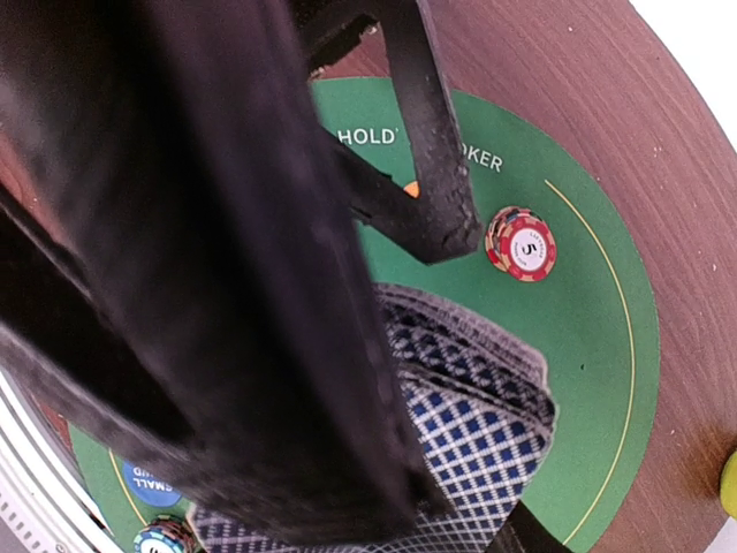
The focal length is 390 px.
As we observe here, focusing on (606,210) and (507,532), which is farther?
(606,210)

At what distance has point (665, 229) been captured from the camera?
0.951 feet

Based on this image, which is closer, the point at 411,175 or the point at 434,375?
the point at 434,375

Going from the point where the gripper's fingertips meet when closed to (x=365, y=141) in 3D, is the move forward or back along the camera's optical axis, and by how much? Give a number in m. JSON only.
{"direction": "forward", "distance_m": 0.164}

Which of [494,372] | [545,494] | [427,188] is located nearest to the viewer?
[494,372]

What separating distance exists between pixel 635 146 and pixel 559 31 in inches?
5.03

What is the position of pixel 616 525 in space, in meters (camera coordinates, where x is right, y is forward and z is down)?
(0.231, 0.269, 0.241)

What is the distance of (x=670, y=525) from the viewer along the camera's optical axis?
279mm

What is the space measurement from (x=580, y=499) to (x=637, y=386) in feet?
0.355

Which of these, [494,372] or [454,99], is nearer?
[494,372]

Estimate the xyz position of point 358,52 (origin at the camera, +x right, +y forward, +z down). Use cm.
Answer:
(-1.2, 26.2, -16.6)

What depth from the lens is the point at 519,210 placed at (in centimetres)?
24.2

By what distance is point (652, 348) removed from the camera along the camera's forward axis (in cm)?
27.8

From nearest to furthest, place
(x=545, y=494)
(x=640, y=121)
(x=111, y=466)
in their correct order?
1. (x=111, y=466)
2. (x=545, y=494)
3. (x=640, y=121)

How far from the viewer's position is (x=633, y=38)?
30.3 centimetres

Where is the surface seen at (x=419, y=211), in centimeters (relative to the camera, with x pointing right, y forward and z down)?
(1.0, 8.9, -1.4)

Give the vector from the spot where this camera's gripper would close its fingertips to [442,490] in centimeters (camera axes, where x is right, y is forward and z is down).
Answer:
(1.0, -3.4, -1.8)

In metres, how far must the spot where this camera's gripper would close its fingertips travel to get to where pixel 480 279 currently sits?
0.190

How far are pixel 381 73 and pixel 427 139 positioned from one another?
0.705 feet

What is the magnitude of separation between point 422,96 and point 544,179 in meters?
0.227

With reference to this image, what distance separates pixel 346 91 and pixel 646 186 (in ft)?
0.896

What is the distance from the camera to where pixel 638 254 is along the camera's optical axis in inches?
11.05

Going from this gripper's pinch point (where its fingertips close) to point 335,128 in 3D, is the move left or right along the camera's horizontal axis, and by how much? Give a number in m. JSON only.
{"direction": "left", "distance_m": 0.028}

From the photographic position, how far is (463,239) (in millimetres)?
88

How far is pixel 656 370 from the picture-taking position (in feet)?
0.913

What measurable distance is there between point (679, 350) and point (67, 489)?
0.549 meters

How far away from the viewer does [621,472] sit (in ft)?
0.882
